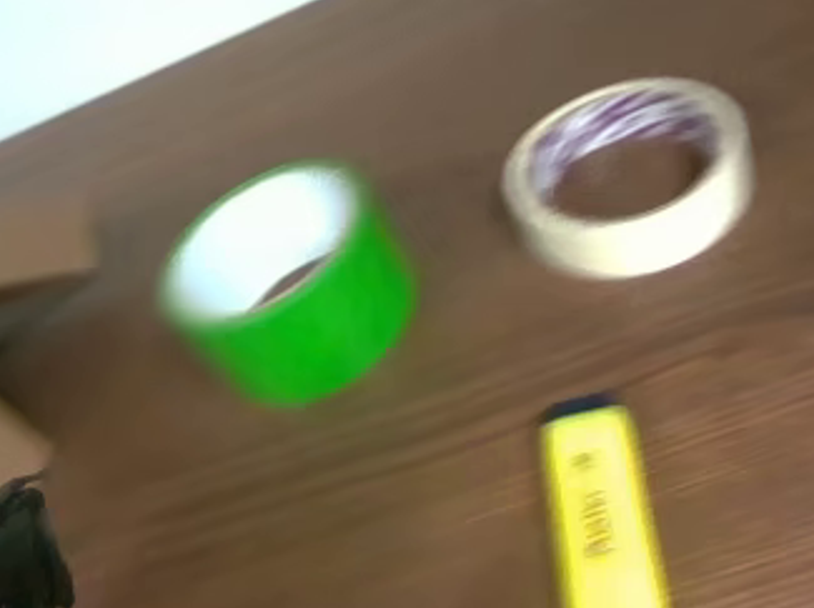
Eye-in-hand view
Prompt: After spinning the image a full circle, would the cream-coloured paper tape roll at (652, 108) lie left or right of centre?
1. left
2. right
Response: 2

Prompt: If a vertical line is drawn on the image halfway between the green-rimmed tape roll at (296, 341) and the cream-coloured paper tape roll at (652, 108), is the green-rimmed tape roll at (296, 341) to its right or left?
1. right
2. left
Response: 2

